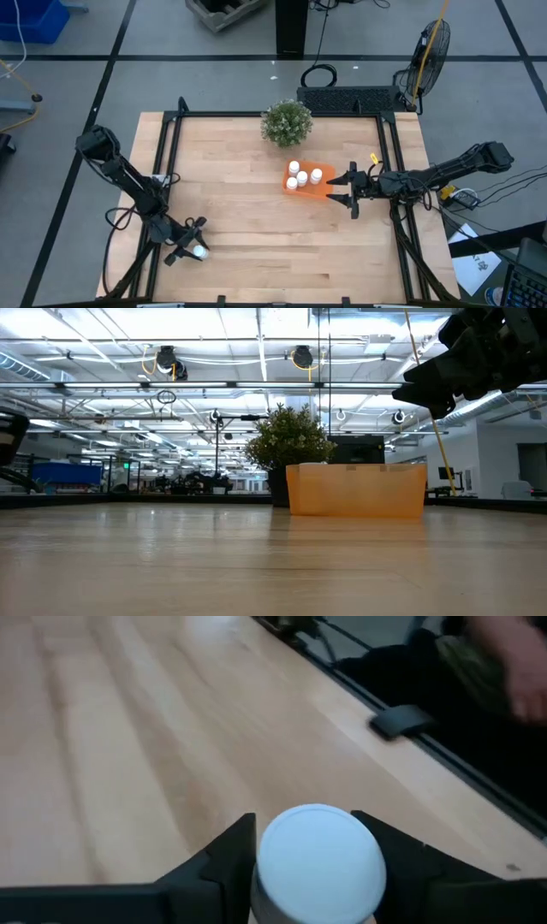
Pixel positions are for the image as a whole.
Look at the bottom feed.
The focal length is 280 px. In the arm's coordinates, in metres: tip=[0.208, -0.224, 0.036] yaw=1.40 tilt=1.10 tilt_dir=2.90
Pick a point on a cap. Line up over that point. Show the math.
Cap: pixel (321, 864)
Going straight down, the gripper lands at: (280, 877)
Gap right in the image ≈ -0.001 m
Gap up in the image ≈ -0.029 m, after correcting for the viewing angle (in raw pixels, the point is above the landing spot)
Image right, in the arm's axes = (cos(yaw), sin(yaw)) = (cos(1.40), sin(1.40)) = (0.170, 0.985)
Image up, in the arm's axes = (-sin(yaw), cos(yaw)) = (-0.985, 0.170)
Move = gap right * image right + gap up * image up = -0.001 * (0.170, 0.985) + (-0.029) * (-0.985, 0.170) = (0.028, -0.006) m
Target = tip + move = (0.208, -0.224) + (0.028, -0.006) = (0.236, -0.230) m
Length of the move = sqrt(0.028^2 + (-0.006)^2) = 0.029 m
Lined up before moving (within 0.02 m)? 0.029 >= 0.02, so no
